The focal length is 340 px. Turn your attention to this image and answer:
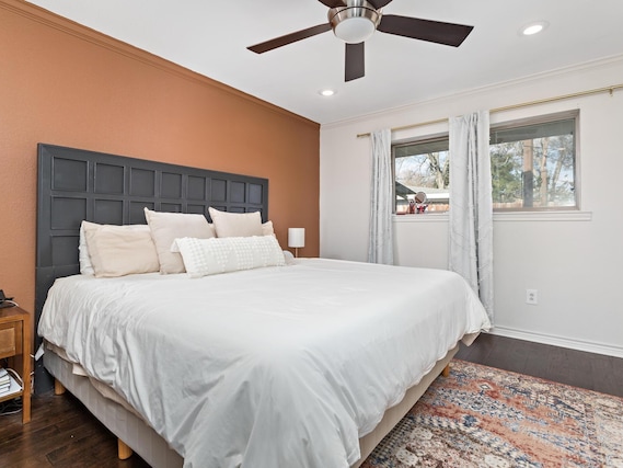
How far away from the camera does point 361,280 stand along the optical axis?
208 cm

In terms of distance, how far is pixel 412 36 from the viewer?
2.00 m

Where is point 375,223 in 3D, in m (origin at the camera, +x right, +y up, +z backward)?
(0.77, 0.13, -4.12)

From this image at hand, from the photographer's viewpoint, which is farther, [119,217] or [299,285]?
[119,217]

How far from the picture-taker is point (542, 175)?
3302mm

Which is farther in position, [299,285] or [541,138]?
[541,138]

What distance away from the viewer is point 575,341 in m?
3.03

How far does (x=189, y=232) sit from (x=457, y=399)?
2148 millimetres

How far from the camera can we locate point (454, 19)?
2329mm

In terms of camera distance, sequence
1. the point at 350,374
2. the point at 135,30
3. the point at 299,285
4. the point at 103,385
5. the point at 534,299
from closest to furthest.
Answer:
the point at 350,374, the point at 103,385, the point at 299,285, the point at 135,30, the point at 534,299

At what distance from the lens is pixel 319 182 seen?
15.6ft

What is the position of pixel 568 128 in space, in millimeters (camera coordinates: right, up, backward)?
(2408, 985, -3184)

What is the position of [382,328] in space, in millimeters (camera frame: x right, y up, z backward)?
(277, -368, -1315)

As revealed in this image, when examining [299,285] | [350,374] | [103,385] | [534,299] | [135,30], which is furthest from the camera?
[534,299]

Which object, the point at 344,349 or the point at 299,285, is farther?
the point at 299,285

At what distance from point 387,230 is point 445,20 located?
222 cm

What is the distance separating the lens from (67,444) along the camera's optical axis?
161cm

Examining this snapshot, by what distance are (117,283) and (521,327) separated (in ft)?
11.5

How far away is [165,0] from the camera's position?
210 cm

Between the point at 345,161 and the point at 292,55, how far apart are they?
6.23 ft

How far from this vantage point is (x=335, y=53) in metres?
2.77

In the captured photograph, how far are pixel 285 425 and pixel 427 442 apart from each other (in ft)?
3.83

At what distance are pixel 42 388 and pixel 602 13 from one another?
4.46 m
